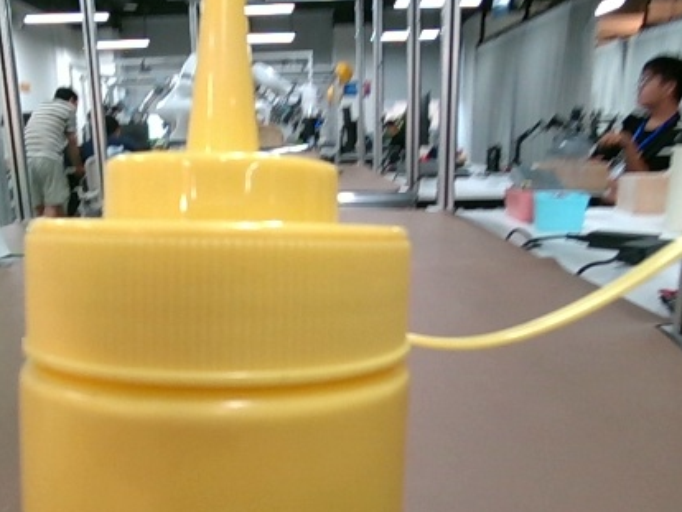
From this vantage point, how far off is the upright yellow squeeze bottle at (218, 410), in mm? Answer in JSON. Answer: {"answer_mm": 76}
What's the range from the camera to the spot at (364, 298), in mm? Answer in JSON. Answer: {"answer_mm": 88}
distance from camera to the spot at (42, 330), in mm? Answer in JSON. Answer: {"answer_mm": 83}
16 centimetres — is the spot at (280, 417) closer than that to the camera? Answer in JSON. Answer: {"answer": true}
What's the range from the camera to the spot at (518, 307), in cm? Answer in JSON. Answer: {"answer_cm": 76}
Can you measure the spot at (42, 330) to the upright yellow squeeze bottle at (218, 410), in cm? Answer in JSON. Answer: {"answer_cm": 3}
